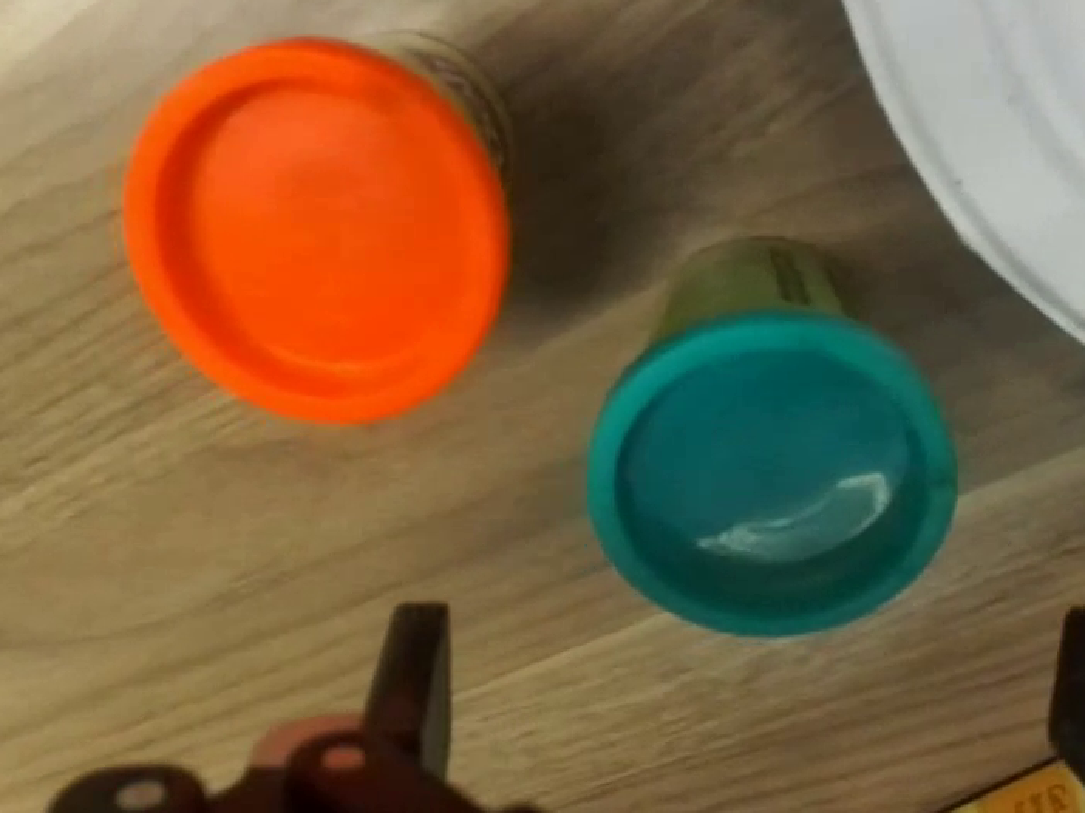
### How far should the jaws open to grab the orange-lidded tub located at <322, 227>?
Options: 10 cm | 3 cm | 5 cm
5 cm

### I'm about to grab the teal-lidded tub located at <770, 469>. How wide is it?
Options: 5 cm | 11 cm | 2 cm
5 cm

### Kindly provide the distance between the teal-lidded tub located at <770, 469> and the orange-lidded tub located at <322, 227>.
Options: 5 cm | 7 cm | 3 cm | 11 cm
7 cm

